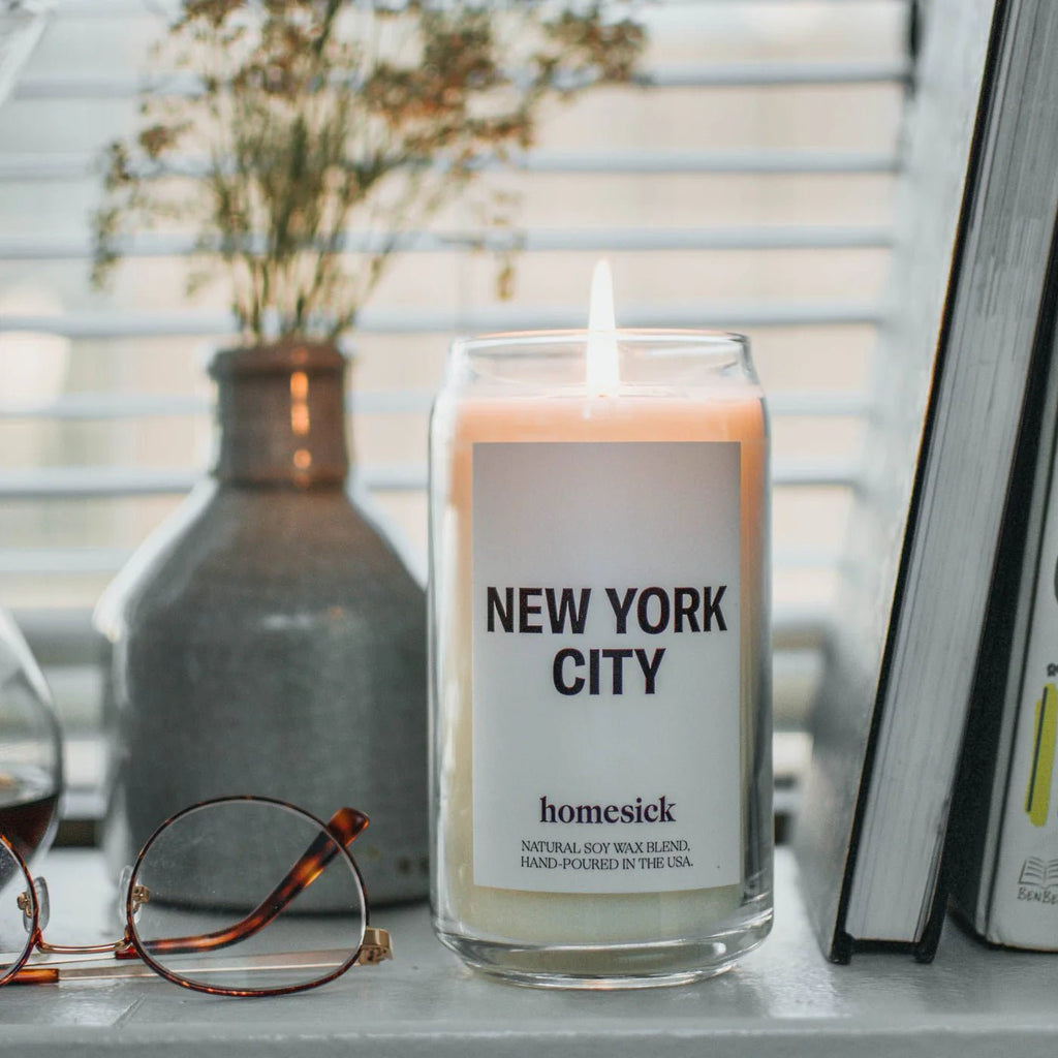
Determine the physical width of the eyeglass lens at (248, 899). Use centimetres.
5.3 cm

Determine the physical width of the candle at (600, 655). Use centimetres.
6.8 cm

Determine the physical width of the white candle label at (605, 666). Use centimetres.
5.4 cm

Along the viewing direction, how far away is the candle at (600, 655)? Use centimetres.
42.6 cm

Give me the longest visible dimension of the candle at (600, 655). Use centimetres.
14.6 cm

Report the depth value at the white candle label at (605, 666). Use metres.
0.426 m

